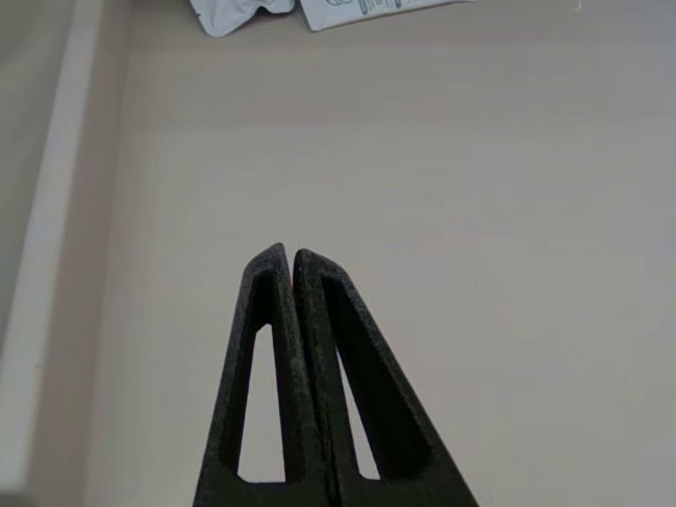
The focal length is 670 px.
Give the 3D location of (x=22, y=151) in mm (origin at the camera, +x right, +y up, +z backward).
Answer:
(-183, 59, -369)

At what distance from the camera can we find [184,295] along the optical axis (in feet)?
1.007

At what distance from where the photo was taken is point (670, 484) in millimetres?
270

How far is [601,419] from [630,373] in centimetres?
2.9

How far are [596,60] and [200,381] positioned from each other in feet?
1.073

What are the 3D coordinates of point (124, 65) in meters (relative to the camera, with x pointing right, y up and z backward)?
(-0.132, 0.116, -0.403)

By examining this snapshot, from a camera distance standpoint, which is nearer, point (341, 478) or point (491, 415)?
point (341, 478)

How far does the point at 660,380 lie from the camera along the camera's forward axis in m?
0.301

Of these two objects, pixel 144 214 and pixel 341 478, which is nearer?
pixel 341 478

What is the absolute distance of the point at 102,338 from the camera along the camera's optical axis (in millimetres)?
288

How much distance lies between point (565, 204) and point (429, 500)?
12.18 inches

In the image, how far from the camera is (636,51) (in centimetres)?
45.9

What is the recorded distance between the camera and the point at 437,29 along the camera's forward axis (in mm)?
458

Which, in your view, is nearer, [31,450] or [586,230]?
[31,450]

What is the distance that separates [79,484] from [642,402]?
0.233m

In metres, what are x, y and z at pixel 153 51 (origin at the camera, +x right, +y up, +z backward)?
(-0.119, 0.129, -0.423)

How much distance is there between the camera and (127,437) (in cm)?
25.9

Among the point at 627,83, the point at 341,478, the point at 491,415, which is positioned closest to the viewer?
the point at 341,478

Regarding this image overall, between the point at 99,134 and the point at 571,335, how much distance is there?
9.62 inches

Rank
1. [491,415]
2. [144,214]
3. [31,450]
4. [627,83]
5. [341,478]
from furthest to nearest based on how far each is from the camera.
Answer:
1. [627,83]
2. [144,214]
3. [491,415]
4. [31,450]
5. [341,478]

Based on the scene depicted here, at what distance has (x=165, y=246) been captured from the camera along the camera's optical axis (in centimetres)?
32.4

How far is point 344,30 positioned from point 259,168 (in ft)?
0.456

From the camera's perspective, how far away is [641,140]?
402mm
